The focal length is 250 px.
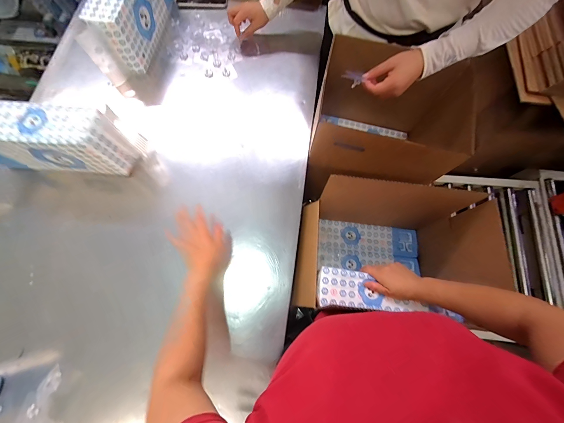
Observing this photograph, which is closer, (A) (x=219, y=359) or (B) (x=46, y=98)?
(A) (x=219, y=359)

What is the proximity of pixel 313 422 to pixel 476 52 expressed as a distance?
0.666 metres

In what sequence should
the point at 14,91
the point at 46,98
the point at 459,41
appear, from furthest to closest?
the point at 14,91
the point at 46,98
the point at 459,41

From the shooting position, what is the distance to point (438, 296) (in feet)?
1.572

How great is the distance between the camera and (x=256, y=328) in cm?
57.3

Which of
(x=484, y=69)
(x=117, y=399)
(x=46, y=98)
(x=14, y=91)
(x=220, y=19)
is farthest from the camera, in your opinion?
(x=14, y=91)

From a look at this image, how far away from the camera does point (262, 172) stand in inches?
26.20

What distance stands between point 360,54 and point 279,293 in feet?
2.058

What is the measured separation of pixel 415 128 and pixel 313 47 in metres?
0.414

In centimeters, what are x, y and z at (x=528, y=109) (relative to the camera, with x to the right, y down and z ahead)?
(85.6, -35.6, 88.6)

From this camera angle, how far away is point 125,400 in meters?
0.541

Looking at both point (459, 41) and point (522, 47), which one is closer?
point (459, 41)

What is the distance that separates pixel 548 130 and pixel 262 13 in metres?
1.139

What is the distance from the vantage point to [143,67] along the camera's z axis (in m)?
0.738

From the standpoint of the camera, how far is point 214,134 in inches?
28.39

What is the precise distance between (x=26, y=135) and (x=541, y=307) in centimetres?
92.1

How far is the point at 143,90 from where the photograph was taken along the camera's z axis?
781 mm

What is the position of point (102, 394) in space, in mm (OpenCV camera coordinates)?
(-377, 384, 537)

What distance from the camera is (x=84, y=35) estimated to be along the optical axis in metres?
0.614

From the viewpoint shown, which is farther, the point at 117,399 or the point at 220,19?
the point at 220,19

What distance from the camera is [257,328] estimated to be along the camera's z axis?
1.879 feet

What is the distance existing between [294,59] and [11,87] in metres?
1.839

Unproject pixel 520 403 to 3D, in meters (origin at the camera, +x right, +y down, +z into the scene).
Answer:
(0.187, 0.151, 0.200)
